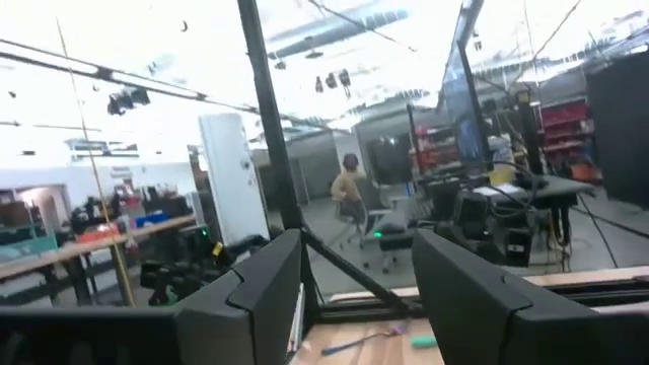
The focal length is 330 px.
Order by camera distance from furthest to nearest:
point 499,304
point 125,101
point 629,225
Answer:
point 125,101
point 629,225
point 499,304

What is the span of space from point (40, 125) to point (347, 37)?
3748mm

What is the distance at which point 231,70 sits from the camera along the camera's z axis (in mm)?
4293

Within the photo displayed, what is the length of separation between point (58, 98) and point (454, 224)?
15.964ft

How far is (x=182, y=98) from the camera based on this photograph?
4.516 m

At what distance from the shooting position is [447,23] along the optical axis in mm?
3934

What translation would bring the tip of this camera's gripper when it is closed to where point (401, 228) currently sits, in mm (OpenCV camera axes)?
(299, 164, 1233)

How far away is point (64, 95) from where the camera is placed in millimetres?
3913

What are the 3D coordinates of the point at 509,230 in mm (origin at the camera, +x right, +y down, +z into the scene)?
(303, 77, 538)

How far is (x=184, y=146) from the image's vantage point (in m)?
4.550

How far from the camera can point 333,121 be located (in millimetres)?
4264

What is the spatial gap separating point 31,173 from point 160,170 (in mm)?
1297

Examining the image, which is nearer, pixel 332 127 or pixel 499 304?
pixel 499 304

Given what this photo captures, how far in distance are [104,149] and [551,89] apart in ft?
17.688

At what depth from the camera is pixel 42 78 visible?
3790 mm

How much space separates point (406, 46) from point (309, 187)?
2122 millimetres

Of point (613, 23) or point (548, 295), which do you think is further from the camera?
point (613, 23)

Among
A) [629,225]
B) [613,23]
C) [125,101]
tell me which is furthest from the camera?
[125,101]

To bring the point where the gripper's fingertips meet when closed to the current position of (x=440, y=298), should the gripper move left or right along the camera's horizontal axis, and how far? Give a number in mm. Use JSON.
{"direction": "right", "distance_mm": 19}

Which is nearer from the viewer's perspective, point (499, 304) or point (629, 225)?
point (499, 304)

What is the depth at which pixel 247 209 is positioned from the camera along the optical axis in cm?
419.8

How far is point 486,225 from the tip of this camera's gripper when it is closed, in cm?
51.3

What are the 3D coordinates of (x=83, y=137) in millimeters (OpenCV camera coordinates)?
(-2931, -565, 3955)

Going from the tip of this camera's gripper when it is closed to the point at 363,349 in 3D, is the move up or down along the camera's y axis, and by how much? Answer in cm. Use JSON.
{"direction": "down", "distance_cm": 31.8}

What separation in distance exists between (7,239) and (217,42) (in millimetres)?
3022

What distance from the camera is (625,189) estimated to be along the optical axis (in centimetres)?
322.8

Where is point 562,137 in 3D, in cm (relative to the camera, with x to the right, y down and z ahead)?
(275.5, -54.0, 378.4)
